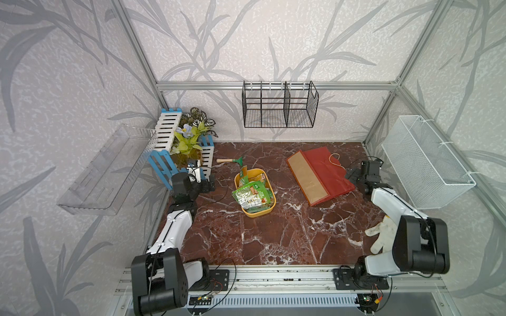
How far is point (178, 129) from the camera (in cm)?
88.0
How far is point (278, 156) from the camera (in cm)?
116.2
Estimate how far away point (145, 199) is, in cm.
91.8
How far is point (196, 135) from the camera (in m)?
0.921
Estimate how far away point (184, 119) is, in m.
1.010
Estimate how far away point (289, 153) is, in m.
1.182
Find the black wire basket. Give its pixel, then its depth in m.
(264, 104), 1.078 m
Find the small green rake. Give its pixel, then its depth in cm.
(240, 161), 116.1 cm
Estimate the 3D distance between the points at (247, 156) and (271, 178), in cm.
21.5
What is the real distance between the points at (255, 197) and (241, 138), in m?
0.492
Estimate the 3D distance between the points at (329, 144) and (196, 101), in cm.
82.8
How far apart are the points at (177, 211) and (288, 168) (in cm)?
65.2
